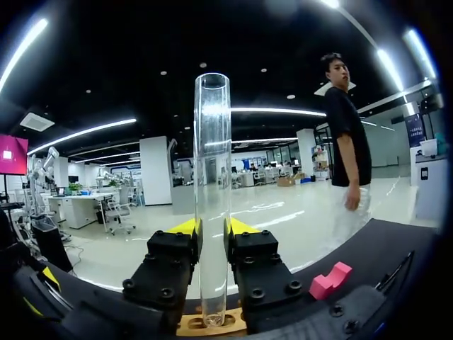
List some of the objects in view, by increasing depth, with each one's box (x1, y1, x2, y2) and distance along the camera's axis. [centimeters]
- white office chair: [105, 187, 136, 235]; 241.2 cm
- cardboard box: [277, 177, 295, 187]; 539.8 cm
- white desk: [238, 172, 254, 187]; 546.6 cm
- white office chair: [253, 169, 265, 186]; 549.7 cm
- white office chair: [265, 168, 276, 184]; 552.1 cm
- white office chair: [280, 166, 291, 177]; 555.6 cm

